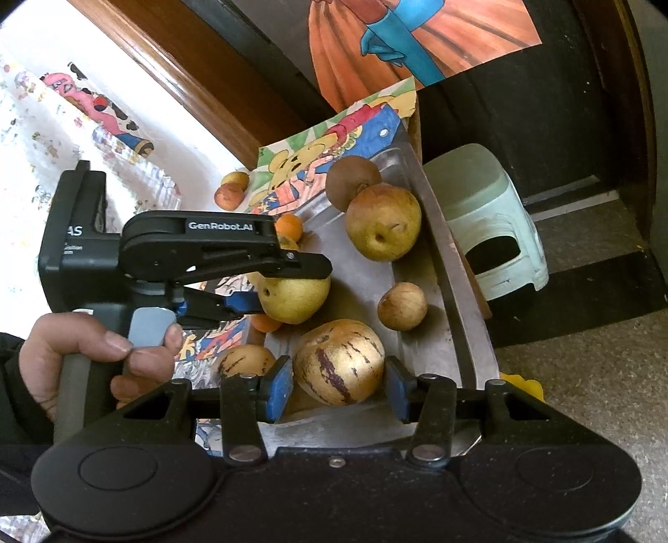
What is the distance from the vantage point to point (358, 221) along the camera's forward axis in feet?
0.639

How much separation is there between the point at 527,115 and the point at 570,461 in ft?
2.975

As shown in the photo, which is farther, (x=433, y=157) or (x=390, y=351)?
(x=433, y=157)

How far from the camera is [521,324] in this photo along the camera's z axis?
0.725m

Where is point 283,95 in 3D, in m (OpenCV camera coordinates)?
(-0.151, -0.534, 0.735)

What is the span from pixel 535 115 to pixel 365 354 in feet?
2.881

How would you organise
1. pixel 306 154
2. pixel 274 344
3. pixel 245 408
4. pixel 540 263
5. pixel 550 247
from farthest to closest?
pixel 550 247, pixel 540 263, pixel 306 154, pixel 274 344, pixel 245 408

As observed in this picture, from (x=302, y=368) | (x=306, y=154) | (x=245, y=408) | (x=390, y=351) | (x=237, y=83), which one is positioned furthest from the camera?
(x=237, y=83)

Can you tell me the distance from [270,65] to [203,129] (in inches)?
10.32

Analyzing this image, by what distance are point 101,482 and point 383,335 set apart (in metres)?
0.174

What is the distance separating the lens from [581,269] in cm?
68.0

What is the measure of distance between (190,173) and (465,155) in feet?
2.178

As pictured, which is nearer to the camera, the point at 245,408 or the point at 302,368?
the point at 245,408

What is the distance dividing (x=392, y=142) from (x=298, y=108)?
1.954 feet

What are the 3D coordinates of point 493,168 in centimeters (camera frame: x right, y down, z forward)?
(34.7, -26.8, 59.9)

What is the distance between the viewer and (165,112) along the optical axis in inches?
22.58

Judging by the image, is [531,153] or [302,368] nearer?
[302,368]

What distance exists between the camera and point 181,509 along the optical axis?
0.037m

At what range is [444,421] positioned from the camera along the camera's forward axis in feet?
0.221

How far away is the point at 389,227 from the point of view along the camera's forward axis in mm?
185

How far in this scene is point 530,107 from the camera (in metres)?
0.613

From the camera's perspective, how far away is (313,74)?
2.205 ft

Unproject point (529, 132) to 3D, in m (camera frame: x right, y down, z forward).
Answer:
(0.537, -0.439, 0.674)
